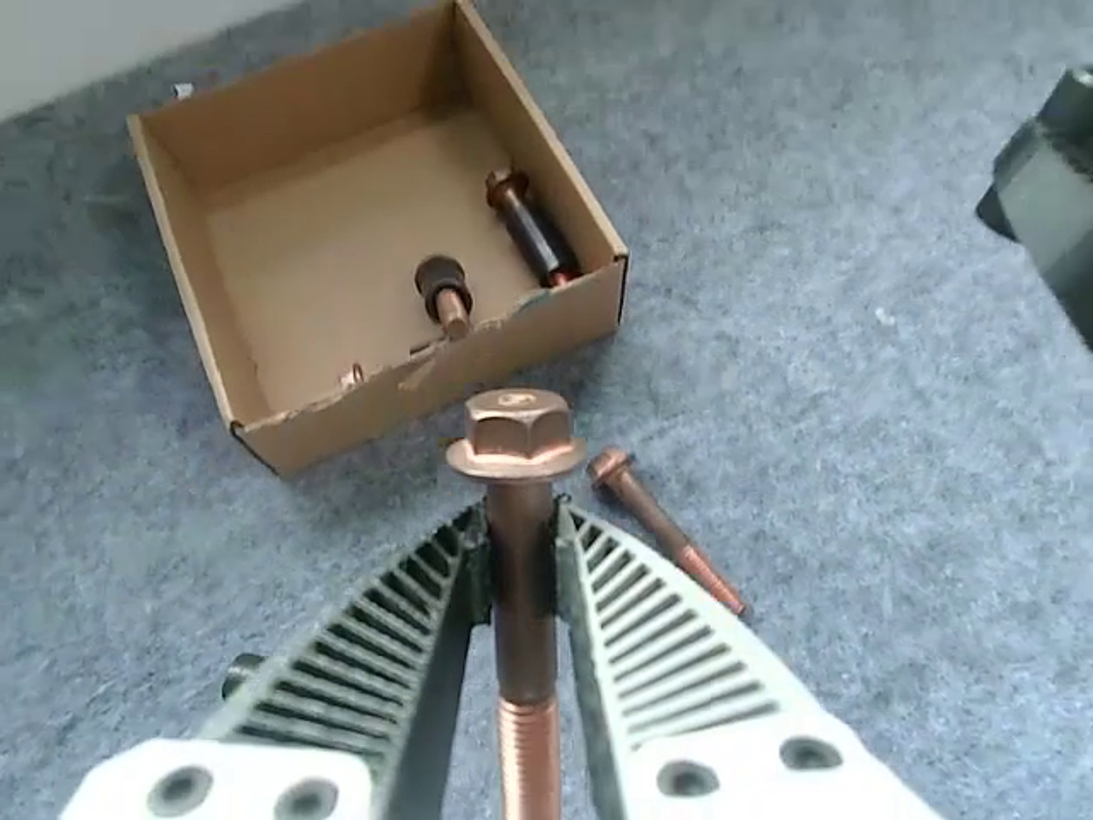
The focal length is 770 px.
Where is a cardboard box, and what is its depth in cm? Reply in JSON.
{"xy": [304, 180], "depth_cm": 36.1}
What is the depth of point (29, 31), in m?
0.363
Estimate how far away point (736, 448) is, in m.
0.300
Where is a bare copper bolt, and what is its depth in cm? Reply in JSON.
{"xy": [608, 470], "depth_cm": 28.3}
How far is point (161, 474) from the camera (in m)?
0.308
